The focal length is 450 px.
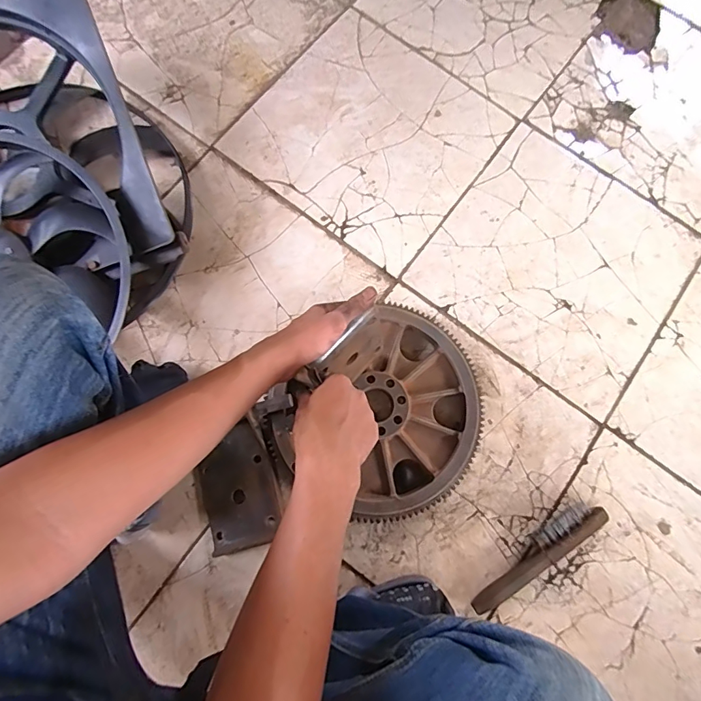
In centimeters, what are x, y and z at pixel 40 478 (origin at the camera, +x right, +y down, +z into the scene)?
(-17.6, 7.3, 25.7)

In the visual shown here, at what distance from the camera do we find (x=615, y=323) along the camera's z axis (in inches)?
29.81

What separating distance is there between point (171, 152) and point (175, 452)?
64.4 cm

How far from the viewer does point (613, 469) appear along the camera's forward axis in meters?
0.705

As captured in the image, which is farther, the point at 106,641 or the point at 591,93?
the point at 591,93

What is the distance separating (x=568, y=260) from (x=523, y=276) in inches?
3.46

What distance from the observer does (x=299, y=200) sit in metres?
0.783

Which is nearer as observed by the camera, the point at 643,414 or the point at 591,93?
the point at 643,414

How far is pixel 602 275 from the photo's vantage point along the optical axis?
0.777 metres

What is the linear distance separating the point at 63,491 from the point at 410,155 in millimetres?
752

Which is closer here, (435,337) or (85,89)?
(435,337)

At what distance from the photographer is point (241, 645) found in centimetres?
29.6

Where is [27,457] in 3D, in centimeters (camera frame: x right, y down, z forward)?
(-19.2, 6.3, 26.8)

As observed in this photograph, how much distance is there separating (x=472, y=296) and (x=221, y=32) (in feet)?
2.228

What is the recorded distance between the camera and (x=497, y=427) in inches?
27.99

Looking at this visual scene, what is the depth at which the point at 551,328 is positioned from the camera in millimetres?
751

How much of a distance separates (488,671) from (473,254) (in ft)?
2.077

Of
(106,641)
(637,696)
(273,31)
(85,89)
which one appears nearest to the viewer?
(106,641)

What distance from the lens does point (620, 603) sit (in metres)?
0.664

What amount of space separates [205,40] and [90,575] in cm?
89.7

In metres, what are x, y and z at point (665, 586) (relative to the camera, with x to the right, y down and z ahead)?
(0.470, 0.352, 0.673)

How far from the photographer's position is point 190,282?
0.739 meters

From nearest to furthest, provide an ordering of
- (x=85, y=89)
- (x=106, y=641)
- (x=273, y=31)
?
(x=106, y=641), (x=85, y=89), (x=273, y=31)
